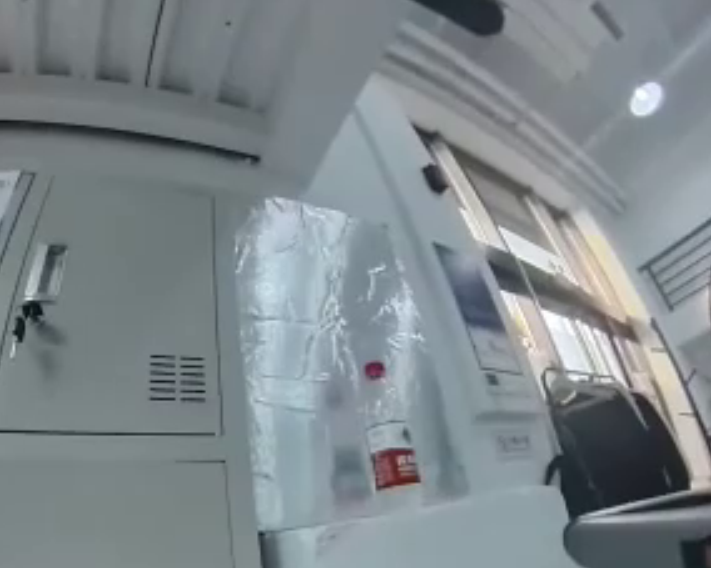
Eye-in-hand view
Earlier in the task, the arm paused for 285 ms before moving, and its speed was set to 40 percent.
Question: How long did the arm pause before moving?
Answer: The arm paused for 285 ms before moving.

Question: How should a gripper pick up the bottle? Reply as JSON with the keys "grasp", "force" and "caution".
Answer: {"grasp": "around the middle of the body, keeping it upright", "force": "gentle", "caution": "thin plastic can dent if squeezed hard"}

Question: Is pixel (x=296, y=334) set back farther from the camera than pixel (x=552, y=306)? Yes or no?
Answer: No

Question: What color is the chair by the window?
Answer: The chair by the window is black.

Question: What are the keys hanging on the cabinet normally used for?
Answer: Locking and unlocking the cabinet

